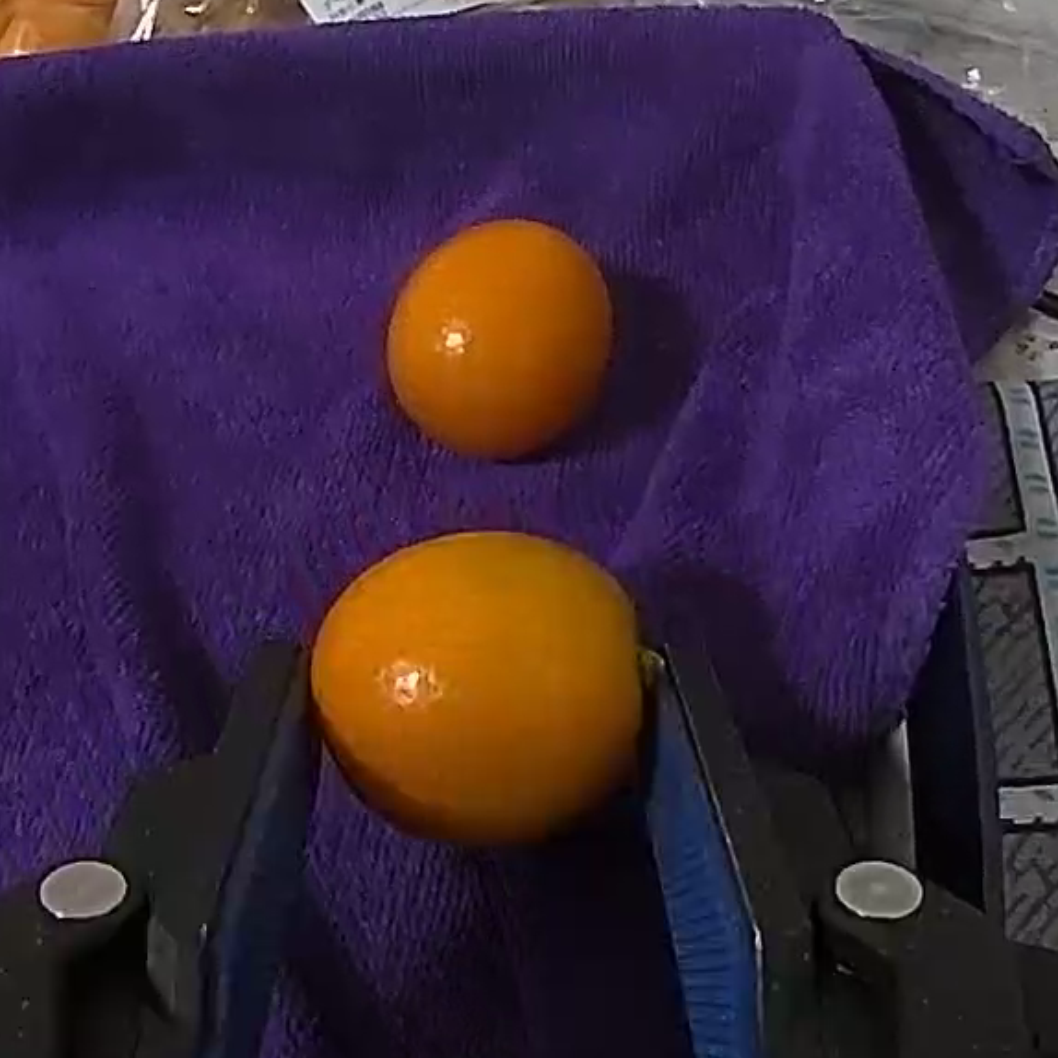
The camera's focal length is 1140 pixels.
**Question:** If the robot turns its camera a little to the left, does the purple towel located at (11, 408) move toward the middle of the view?
**Answer:** yes

**Question:** To keep the part of the purple towel located at (11, 408) in the shot while discarding one half, right or left, which half goes?
**Answer:** right

